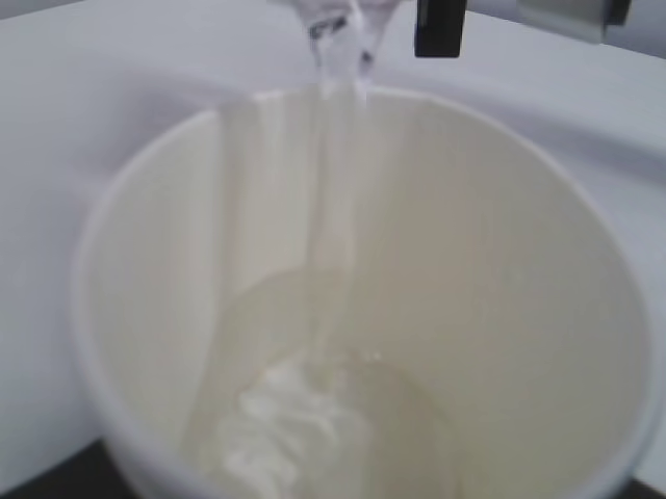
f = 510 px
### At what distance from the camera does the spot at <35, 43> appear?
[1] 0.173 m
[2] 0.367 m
2

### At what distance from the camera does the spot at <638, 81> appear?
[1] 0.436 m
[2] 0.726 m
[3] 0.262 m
1

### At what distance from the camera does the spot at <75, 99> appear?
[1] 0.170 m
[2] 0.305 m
2

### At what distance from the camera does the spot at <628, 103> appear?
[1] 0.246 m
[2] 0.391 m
2

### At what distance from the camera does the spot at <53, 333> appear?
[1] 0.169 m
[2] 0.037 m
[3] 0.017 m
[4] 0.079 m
1

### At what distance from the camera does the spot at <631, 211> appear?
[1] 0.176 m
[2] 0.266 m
2

